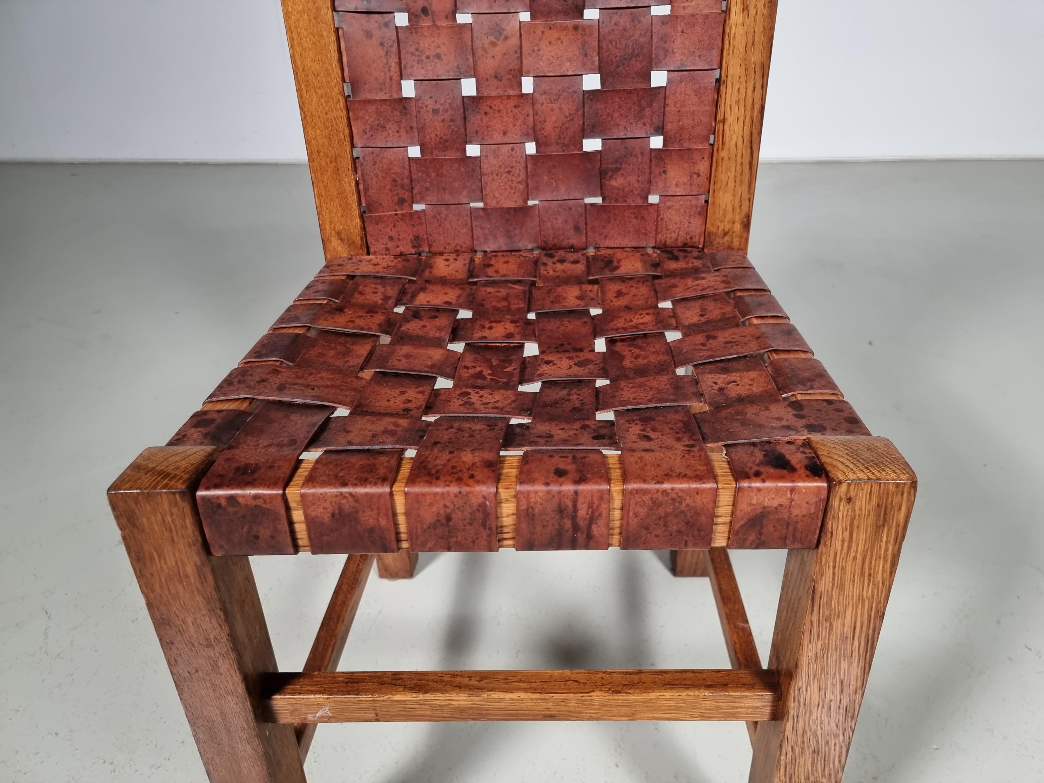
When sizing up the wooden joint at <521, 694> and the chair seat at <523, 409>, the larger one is the chair seat.
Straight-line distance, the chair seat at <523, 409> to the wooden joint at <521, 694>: 19 cm.
